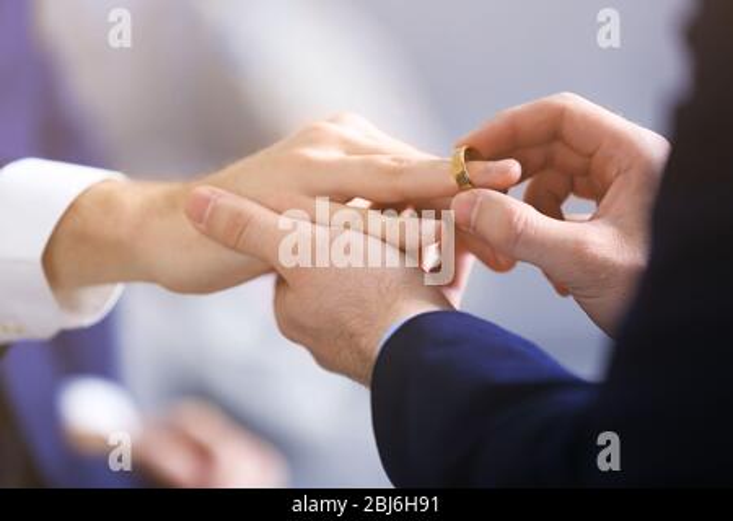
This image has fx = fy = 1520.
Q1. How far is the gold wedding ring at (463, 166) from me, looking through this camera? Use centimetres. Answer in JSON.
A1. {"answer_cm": 74.9}

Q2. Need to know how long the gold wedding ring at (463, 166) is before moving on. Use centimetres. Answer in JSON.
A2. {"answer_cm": 2.1}

